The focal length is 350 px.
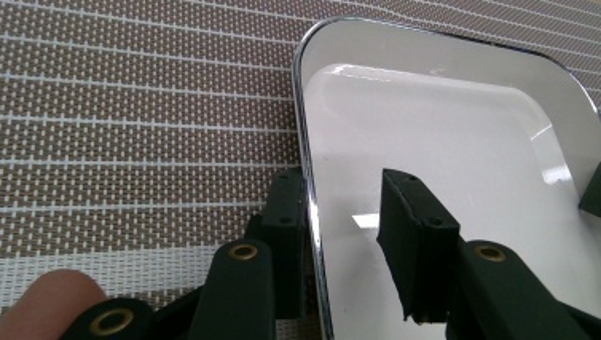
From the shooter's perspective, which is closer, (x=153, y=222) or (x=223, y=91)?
(x=153, y=222)

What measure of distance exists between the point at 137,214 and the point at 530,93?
0.184m

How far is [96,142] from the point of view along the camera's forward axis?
0.099 metres

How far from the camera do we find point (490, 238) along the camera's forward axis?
5.26 inches

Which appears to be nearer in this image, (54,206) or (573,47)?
(54,206)

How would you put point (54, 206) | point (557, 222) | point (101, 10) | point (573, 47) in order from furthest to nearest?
point (573, 47), point (557, 222), point (101, 10), point (54, 206)

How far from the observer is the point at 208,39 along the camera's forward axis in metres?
0.123

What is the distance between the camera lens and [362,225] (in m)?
0.117

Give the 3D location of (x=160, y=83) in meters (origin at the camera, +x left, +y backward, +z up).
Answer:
(0.044, -0.111, 0.027)

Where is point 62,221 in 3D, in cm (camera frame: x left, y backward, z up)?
(6.1, -9.0, -1.3)

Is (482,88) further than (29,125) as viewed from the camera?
Yes

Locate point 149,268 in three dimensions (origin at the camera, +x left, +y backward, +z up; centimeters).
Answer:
(4.0, -9.3, -2.6)

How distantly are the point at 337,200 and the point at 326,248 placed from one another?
1.7 cm

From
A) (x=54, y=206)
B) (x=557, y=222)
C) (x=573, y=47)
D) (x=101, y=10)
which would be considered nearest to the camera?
(x=54, y=206)

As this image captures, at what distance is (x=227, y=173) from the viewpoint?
0.109m

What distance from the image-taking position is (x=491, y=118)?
6.21 inches

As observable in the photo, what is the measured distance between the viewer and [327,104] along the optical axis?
0.129m

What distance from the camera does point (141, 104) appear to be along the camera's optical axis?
0.351 feet

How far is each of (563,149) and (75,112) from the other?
7.98 inches

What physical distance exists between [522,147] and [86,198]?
17.5 centimetres

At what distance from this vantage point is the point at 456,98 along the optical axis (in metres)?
0.154

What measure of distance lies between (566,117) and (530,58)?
0.036 m

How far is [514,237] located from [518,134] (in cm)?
5.2
